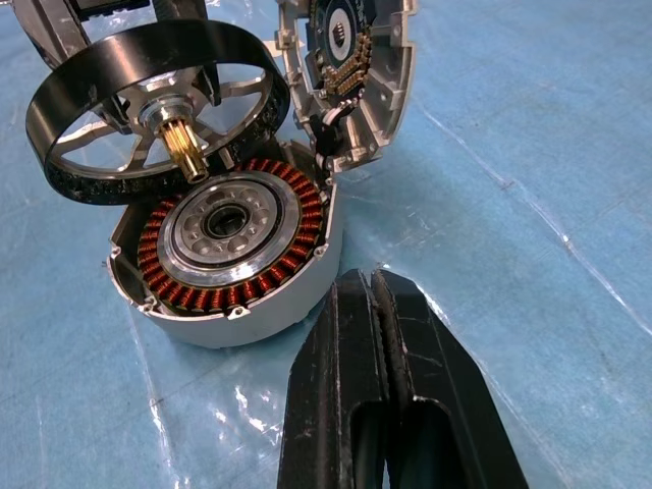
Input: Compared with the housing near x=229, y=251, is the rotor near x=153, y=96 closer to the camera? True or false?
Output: True.
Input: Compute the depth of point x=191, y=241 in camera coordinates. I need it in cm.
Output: Approx. 15.8 cm.
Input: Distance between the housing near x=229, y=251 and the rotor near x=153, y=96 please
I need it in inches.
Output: Approx. 2.3 in.
